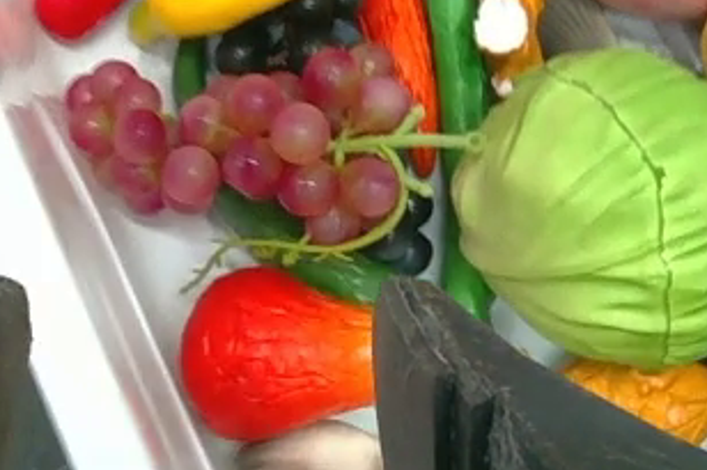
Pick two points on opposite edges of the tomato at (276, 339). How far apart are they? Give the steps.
True span ≈ 5.3 cm
Edge pixels: (276, 269), (276, 434)
Span in the image = 434 − 269 = 165 px
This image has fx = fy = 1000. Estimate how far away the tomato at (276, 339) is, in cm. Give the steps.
Distance = focal length × true span ÷ span in the image = 1000 × 5.3 ÷ 165 = 32.1 cm
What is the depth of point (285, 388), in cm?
31.4
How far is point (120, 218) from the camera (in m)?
0.358
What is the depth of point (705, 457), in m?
0.081
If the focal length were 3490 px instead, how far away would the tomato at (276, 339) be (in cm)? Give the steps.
Distance = focal length × true span ÷ span in the image = 3490 × 5.3 ÷ 165 = 112.1 cm
